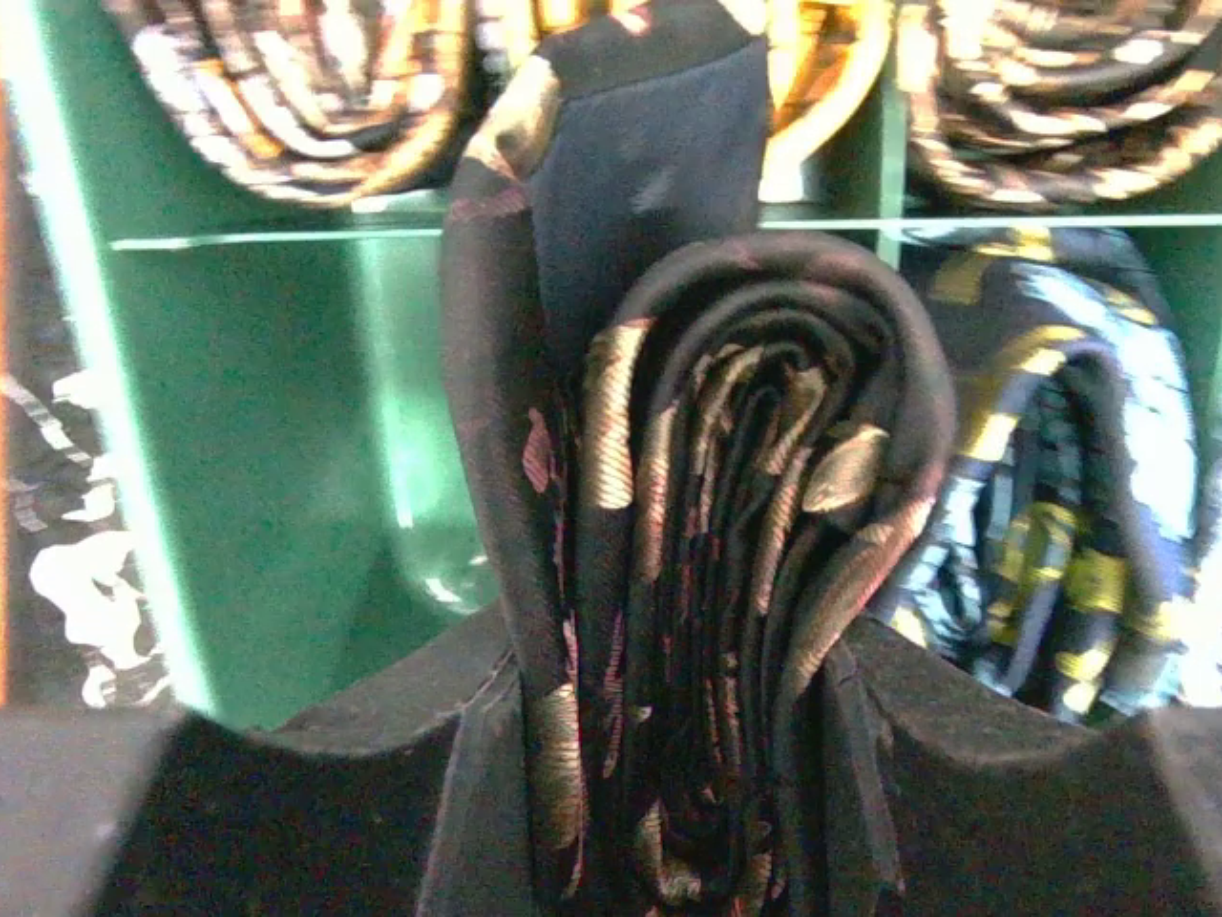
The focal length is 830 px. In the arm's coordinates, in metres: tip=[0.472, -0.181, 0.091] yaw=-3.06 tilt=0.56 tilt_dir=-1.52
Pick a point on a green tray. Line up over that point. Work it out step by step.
Green tray: at (254, 306)
Going straight down, the gripper lands at: (684, 564)
Offset right in the picture ≈ -0.093 m
Offset up in the picture ≈ 0.041 m
Picture right, in the arm's axes = (cos(yaw), sin(yaw)) = (cos(-3.06), sin(-3.06)) = (-0.997, -0.082)
Picture up, in the arm's axes = (-sin(yaw), cos(yaw)) = (0.082, -0.997)
Move = offset right * picture right + offset up * picture up = -0.093 * (-0.997, -0.082) + 0.041 * (0.082, -0.997) = (0.096, -0.033) m
Target = tip + move = (0.472, -0.181) + (0.096, -0.033) = (0.568, -0.214) m
Length of the move = sqrt(0.096^2 + (-0.033)^2) = 0.102 m
Lined up before the move (within 0.02 m)? 0.102 >= 0.02, so no
